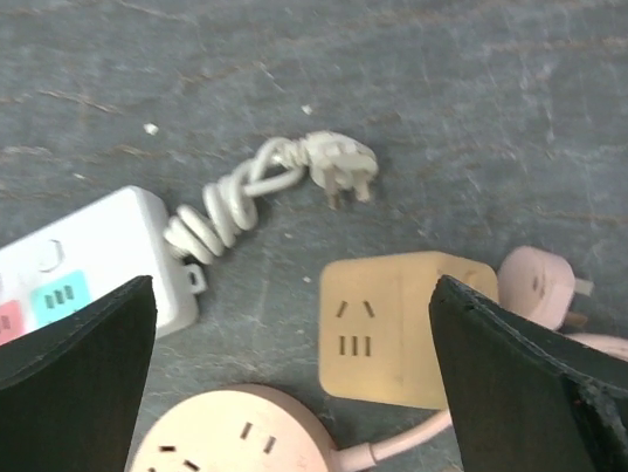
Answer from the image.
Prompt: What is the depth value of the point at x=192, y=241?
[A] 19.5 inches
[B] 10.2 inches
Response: B

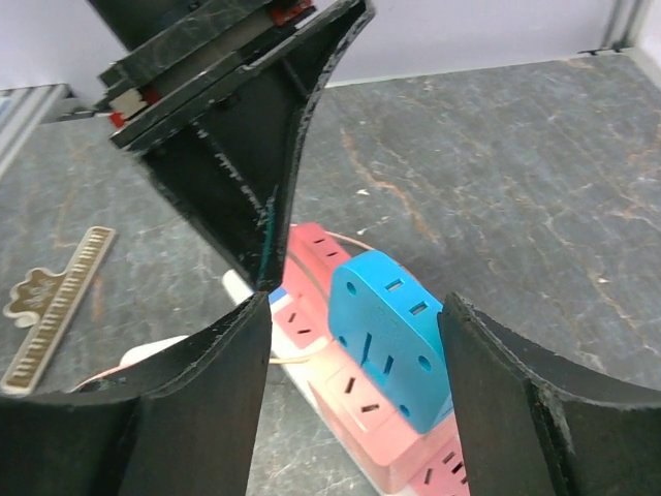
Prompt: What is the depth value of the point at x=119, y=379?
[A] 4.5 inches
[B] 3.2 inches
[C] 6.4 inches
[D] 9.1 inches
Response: B

